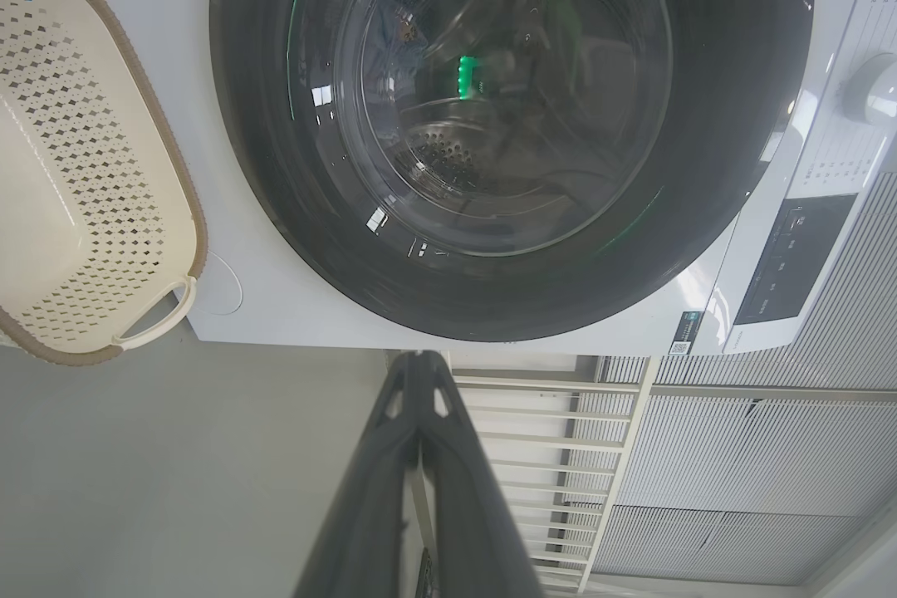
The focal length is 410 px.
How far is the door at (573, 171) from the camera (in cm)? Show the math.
Real size ~ 44.3 cm
Endpoints: (242, 171), (762, 171)
Apparent size = 762 - 242 = 520 px
Distance from the camera = focal length * real size / apparent size = 410 * 44.3 / 520 = 34.9 cm
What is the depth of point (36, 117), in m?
0.36
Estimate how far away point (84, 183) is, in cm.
40.4
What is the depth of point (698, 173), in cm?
33.7
